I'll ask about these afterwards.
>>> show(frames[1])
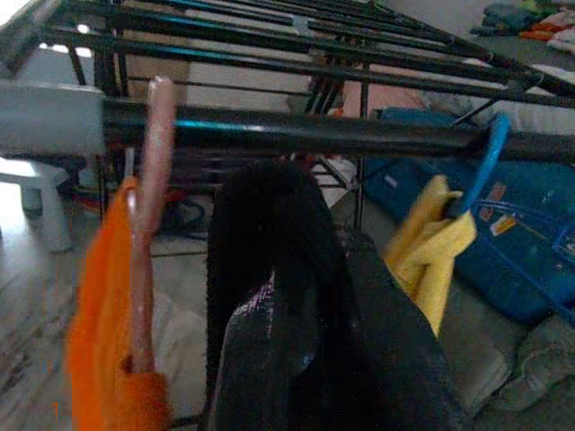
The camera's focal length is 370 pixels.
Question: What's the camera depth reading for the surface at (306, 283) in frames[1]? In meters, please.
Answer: 0.067 meters.

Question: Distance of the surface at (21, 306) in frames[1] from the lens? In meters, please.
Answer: 0.942 meters.

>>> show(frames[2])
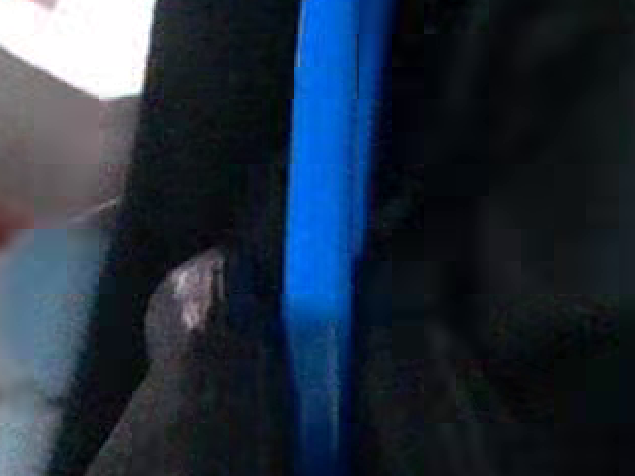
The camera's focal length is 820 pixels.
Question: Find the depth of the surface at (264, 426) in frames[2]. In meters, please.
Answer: 0.066 meters.

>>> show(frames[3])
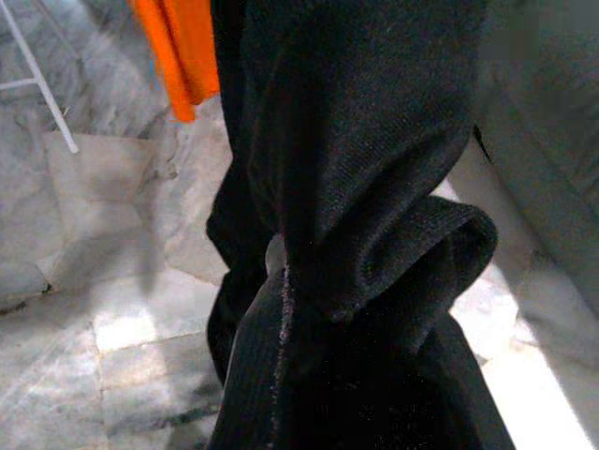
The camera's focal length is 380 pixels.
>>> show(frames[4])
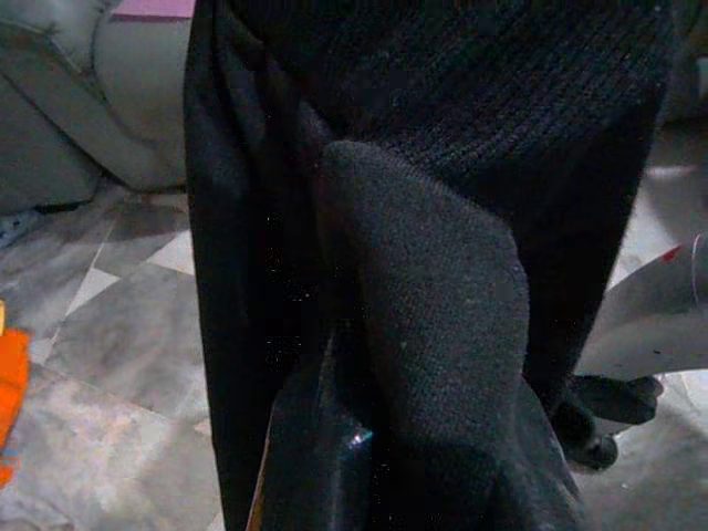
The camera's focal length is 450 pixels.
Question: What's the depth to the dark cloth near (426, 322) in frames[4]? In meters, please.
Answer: 0.054 meters.

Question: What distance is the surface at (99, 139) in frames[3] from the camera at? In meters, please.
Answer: 0.989 meters.

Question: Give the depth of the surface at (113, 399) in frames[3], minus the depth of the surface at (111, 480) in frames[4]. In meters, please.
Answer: -0.114 meters.

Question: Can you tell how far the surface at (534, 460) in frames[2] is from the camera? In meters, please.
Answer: 0.068 meters.

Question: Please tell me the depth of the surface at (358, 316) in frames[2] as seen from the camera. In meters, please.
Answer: 0.081 meters.

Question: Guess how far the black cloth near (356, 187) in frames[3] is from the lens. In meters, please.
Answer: 0.056 meters.

